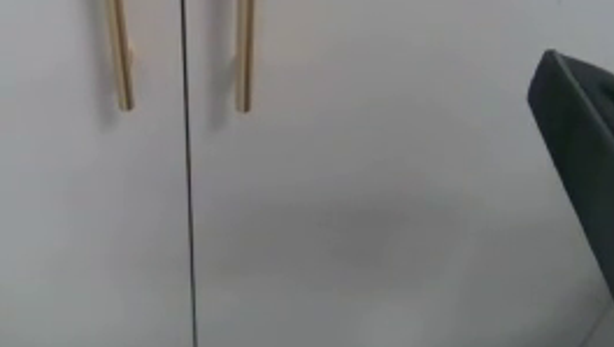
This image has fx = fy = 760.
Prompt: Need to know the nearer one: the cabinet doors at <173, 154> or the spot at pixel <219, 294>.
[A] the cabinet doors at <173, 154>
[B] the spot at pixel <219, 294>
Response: [A] the cabinet doors at <173, 154>

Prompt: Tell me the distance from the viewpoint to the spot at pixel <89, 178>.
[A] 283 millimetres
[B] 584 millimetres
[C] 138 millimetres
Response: [B] 584 millimetres

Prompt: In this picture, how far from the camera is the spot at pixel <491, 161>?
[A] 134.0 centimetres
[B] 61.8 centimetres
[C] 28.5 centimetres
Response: [B] 61.8 centimetres

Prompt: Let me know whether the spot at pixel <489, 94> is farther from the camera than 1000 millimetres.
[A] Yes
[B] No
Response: [B] No

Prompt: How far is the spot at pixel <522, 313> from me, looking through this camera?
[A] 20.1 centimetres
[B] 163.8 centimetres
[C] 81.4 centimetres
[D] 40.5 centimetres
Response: [C] 81.4 centimetres

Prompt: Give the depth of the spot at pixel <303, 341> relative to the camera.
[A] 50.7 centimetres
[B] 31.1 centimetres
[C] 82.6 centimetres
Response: [C] 82.6 centimetres

